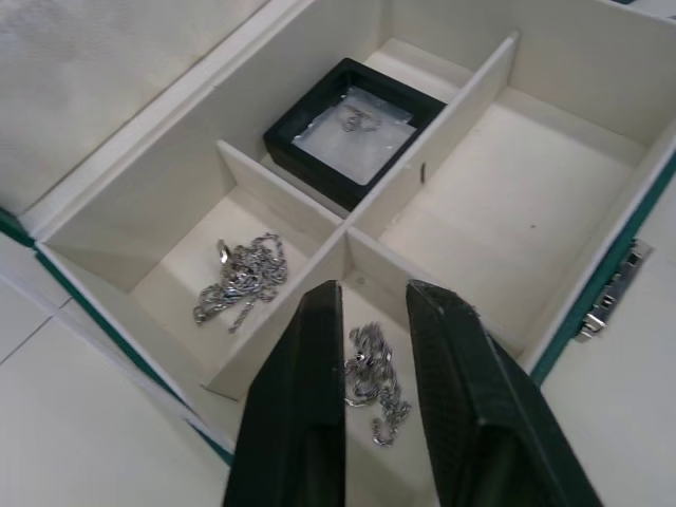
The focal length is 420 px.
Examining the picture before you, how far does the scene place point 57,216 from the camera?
0.159m

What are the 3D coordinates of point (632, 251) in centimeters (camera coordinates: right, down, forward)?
(8.8, 0.0, 12.3)

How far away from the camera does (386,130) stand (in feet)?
0.696

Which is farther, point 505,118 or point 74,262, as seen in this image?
point 505,118

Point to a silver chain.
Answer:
(372,382)

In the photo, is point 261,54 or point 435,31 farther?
point 435,31

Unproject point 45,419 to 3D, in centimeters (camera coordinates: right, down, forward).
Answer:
(-13.2, 7.5, 18.4)

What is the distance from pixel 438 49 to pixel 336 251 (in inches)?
5.67

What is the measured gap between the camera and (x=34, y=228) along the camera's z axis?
0.159 m

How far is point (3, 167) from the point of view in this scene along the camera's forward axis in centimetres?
15.2

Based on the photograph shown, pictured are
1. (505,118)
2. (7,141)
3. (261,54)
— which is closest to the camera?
(7,141)

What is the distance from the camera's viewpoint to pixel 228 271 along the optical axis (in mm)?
190

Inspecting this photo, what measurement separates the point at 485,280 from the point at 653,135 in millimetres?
105

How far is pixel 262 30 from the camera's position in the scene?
0.189 m

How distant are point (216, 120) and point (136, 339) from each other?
0.334 ft

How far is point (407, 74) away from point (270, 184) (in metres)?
0.114

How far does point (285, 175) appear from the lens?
0.214 m

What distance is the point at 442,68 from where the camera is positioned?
23.4 cm
